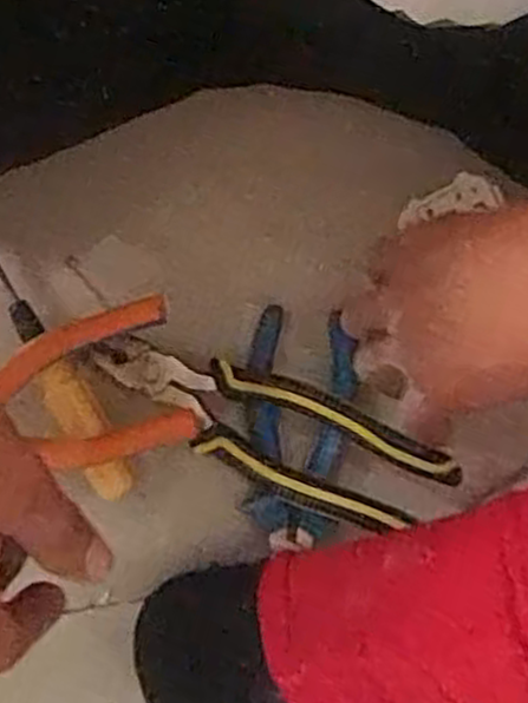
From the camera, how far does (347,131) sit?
0.505 meters

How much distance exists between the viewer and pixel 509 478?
1.672 ft

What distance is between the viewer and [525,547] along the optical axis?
36.1 cm

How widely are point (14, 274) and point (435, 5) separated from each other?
27.0 cm

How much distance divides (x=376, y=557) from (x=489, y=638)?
0.192 ft

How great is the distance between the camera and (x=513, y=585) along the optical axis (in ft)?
1.174

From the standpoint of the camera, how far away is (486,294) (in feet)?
1.152

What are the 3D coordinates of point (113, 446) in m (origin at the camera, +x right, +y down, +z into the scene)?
(-0.075, 0.046, 0.439)

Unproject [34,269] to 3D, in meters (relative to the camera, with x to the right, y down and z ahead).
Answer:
(-0.130, -0.047, 0.487)

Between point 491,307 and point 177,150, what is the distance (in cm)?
23.9

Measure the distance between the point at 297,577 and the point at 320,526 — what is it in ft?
0.221

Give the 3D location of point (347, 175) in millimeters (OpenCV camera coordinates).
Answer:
(47, -102, 508)

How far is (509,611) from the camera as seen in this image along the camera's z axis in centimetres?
35.5

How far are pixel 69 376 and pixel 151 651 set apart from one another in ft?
0.464

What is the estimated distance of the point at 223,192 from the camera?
519 mm

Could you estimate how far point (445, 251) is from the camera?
379mm

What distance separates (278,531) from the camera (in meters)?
0.472

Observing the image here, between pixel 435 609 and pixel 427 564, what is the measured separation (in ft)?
0.060
